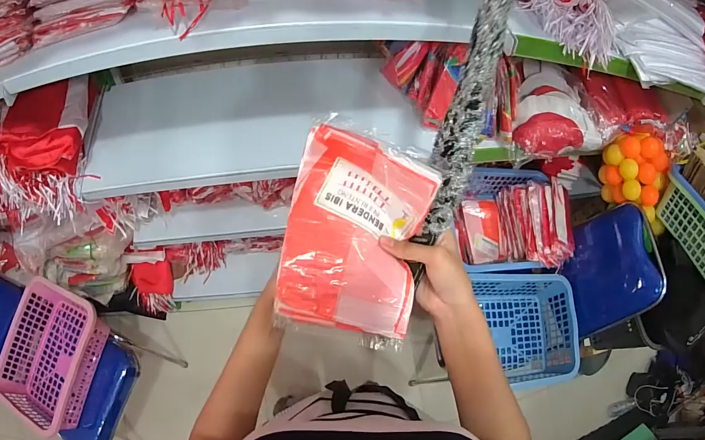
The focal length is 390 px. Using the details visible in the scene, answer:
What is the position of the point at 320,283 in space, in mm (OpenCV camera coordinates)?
(-31, 62, 373)

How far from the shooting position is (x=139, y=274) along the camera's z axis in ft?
4.10

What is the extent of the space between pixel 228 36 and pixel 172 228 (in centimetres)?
75.9

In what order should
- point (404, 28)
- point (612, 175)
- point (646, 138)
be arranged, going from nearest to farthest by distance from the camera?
point (404, 28) → point (646, 138) → point (612, 175)

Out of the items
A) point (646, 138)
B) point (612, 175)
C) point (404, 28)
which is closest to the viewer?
point (404, 28)

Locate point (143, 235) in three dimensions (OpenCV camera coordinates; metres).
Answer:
(-0.644, 0.049, 1.064)

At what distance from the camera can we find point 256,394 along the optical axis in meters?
0.42

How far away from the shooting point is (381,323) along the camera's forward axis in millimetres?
371

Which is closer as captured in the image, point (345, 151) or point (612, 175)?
point (345, 151)

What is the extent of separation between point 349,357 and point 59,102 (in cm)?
126.1

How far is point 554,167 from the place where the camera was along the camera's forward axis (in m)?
1.13

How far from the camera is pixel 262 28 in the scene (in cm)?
49.9

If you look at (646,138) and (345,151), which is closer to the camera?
(345,151)

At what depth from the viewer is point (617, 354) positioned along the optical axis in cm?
137.3

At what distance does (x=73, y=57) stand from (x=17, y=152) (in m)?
0.35

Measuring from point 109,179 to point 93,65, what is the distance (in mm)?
331

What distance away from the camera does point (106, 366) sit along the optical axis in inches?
34.61

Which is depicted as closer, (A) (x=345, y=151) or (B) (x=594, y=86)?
(A) (x=345, y=151)

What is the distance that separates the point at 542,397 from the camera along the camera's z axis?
1.36 m

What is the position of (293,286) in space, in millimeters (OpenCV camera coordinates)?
(-58, 66, 375)

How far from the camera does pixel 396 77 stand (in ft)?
2.92

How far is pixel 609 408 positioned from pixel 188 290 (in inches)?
75.49

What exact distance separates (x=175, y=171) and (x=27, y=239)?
0.75m
